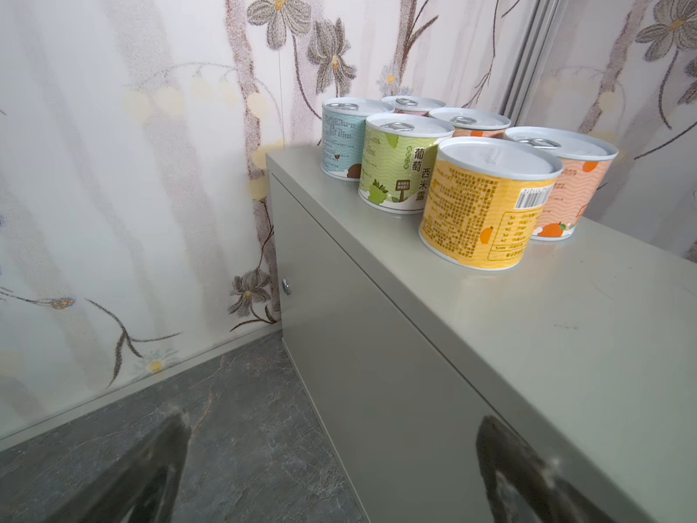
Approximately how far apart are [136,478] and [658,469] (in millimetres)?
169

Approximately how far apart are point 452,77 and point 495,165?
1.825 feet

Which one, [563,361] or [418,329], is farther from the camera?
[418,329]

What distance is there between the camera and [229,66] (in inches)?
14.97

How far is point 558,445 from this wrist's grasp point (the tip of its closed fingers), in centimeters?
9.5

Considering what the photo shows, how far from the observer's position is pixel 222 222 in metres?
0.47

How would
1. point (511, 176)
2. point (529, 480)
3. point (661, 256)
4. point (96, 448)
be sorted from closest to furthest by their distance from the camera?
point (529, 480), point (511, 176), point (661, 256), point (96, 448)

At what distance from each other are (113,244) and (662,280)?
573 mm

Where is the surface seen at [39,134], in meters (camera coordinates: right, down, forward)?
(-0.343, -0.132, 0.300)

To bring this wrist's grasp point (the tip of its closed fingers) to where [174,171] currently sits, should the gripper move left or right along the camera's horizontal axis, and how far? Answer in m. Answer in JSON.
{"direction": "left", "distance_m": 0.240}

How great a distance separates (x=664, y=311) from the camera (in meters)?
0.18

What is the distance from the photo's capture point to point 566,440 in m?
0.12

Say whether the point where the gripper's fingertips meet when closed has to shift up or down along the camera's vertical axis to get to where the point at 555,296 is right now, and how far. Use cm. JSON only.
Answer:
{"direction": "up", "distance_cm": 3.0}

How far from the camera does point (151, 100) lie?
34.7 cm

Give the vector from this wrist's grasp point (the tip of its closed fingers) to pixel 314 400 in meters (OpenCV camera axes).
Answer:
(-0.047, 0.155, 0.366)

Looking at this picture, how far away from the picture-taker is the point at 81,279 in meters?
0.39

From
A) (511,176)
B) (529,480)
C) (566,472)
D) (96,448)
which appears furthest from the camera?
(96,448)

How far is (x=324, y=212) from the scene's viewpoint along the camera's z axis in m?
0.26

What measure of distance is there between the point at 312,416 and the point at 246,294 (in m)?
0.24

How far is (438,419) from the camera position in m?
0.19

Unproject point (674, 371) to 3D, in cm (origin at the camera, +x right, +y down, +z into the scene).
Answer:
(15.3, 4.9, 14.8)

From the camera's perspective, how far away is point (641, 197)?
0.62 metres

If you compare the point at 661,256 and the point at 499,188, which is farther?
the point at 661,256

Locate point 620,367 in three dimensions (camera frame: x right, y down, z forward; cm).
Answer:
(12.8, 4.7, 14.7)

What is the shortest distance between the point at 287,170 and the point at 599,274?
0.28 meters

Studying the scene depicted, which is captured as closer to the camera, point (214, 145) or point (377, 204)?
point (377, 204)

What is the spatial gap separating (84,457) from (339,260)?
467 millimetres
